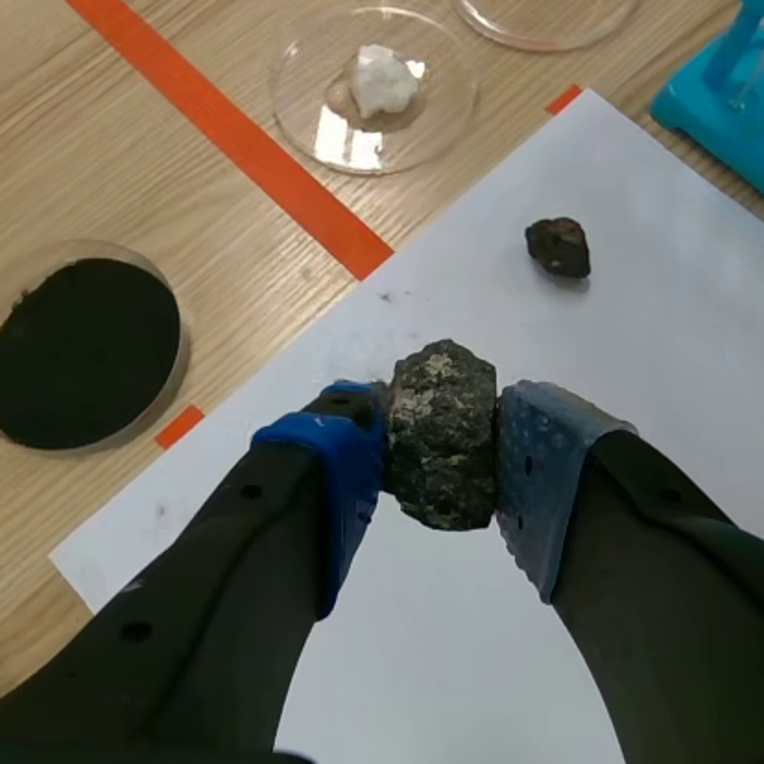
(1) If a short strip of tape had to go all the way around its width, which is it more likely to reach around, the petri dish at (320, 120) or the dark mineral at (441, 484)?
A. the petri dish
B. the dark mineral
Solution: B. the dark mineral
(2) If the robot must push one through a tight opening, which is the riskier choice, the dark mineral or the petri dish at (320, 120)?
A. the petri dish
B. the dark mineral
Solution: A. the petri dish
